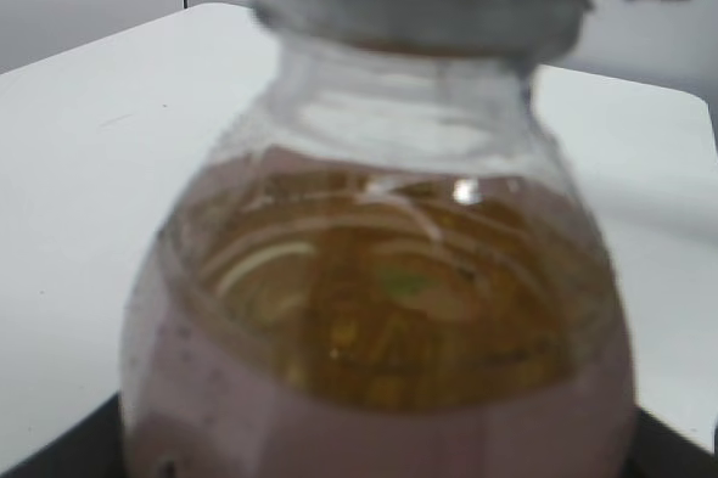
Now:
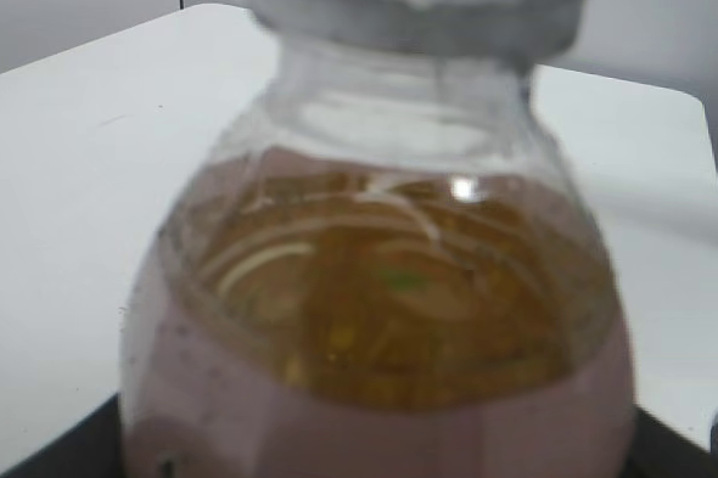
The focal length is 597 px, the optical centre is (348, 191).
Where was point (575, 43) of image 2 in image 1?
[576, 44]
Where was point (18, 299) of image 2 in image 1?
[19, 298]
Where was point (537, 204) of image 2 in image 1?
[539, 205]
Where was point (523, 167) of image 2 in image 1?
[524, 168]
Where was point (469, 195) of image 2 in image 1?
[469, 196]
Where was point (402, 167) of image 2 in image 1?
[403, 168]
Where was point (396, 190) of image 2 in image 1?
[397, 191]
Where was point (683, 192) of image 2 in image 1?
[686, 193]
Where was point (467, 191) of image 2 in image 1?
[468, 192]
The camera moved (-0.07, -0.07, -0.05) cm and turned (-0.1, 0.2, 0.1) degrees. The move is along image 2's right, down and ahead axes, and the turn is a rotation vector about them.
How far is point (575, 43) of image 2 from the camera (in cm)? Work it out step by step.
Match in image 1: (576, 44)
Lens distortion: small
Without the rotation = (576, 44) rotated by (0.1, -0.2, -0.1) degrees = (573, 43)
Parallax in x = 573 - 575 = -2 px, too small to triangulate
Depth ≈ 62.5 cm
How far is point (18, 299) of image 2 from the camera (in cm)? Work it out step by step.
Match in image 1: (19, 298)
Lens distortion: small
Without the rotation = (19, 298) rotated by (0.1, -0.2, -0.1) degrees = (17, 298)
Parallax in x = 17 - 18 = -1 px, too small to triangulate
Depth ≈ 29.5 cm
